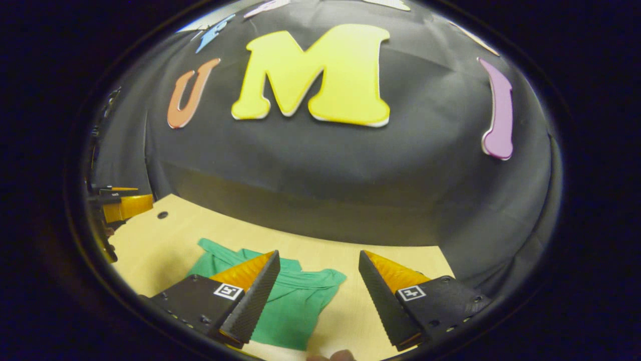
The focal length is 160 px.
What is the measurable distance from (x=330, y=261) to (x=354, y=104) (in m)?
0.389

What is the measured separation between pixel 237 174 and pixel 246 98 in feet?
0.676

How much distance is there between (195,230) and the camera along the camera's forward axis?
352 mm

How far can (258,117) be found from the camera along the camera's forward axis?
11.55 inches

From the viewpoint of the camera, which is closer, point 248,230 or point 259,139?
point 259,139

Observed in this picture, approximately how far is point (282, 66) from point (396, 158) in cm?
31.6

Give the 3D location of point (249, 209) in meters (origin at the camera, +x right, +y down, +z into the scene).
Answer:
(-0.197, 0.076, 0.404)

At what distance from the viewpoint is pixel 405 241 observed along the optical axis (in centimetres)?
38.5

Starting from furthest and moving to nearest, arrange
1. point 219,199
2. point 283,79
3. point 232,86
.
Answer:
point 219,199, point 232,86, point 283,79

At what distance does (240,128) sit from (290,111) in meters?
0.128

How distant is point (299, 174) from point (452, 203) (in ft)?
1.205

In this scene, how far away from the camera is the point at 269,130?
29.7 cm

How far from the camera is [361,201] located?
1.062 ft

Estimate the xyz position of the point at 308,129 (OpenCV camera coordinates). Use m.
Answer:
(-0.024, -0.116, 0.282)

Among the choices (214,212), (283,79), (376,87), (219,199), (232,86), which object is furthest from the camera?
(214,212)

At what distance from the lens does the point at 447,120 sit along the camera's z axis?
21.2cm

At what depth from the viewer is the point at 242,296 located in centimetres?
6.2

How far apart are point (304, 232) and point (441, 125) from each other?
43.5cm

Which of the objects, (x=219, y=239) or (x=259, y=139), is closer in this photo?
(x=259, y=139)

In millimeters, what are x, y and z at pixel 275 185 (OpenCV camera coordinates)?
(-100, 1, 339)

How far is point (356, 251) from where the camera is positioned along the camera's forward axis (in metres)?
0.386

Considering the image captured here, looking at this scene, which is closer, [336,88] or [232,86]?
[336,88]

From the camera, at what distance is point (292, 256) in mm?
352
